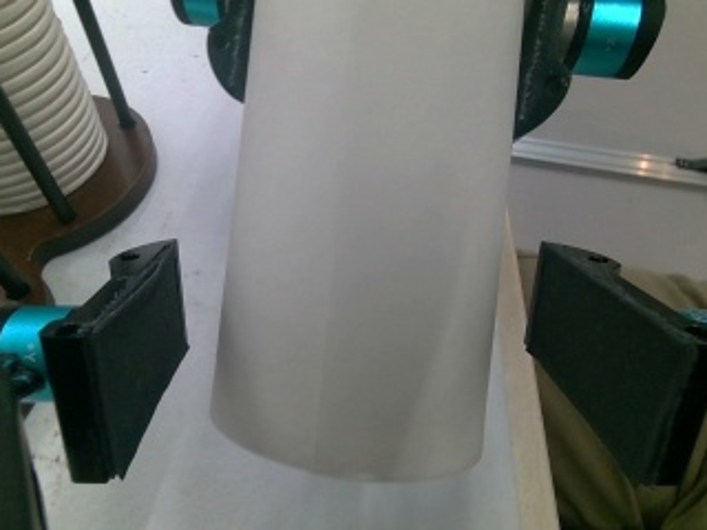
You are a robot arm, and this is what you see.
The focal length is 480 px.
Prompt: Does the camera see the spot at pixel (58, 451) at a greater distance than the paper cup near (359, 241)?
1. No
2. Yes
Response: 2

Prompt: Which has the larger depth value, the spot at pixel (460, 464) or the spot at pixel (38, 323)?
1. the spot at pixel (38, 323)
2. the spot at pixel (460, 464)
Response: 2

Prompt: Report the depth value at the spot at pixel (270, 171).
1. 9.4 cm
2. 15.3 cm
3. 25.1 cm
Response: 1

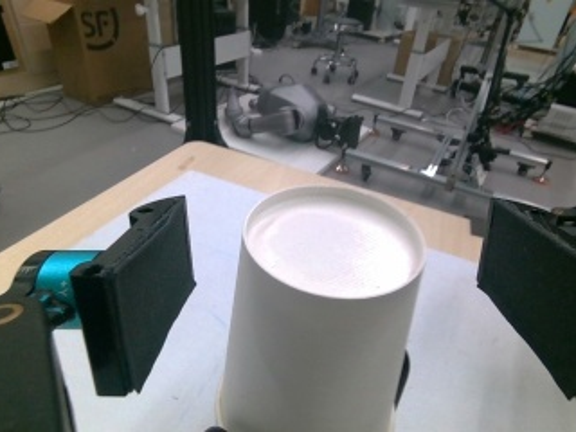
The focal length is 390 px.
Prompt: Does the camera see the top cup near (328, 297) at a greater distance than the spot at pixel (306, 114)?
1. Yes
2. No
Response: 2

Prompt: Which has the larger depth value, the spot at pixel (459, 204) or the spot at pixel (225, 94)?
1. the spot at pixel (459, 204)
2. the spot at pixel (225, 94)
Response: 2

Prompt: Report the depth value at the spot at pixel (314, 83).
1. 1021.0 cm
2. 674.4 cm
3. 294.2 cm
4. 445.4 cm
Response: 3

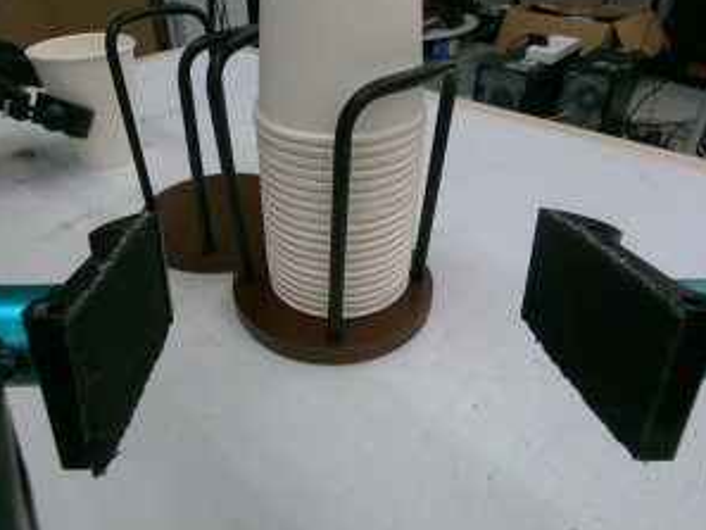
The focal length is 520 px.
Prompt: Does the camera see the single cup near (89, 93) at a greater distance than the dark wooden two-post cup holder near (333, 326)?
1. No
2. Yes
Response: 2

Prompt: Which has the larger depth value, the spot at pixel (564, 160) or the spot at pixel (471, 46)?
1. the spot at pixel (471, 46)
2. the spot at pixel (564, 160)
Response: 1

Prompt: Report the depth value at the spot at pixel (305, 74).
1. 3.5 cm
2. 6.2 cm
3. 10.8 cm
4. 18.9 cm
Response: 4

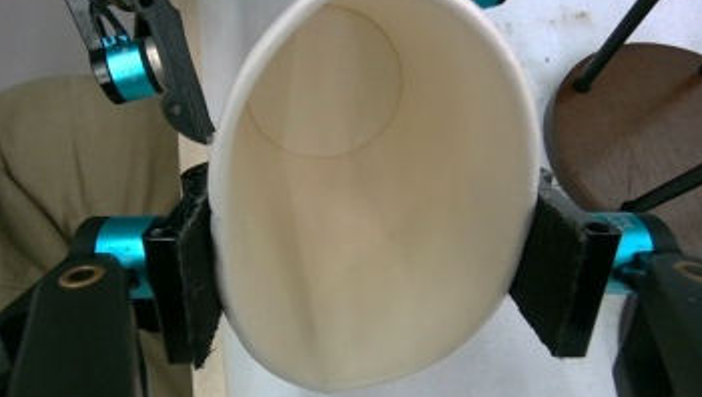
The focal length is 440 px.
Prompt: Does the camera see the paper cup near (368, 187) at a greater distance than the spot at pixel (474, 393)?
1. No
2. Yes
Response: 1

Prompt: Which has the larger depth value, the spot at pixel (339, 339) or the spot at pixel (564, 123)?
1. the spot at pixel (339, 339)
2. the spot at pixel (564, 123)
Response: 2

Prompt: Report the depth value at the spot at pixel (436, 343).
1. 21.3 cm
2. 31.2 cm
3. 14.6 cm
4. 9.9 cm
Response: 4

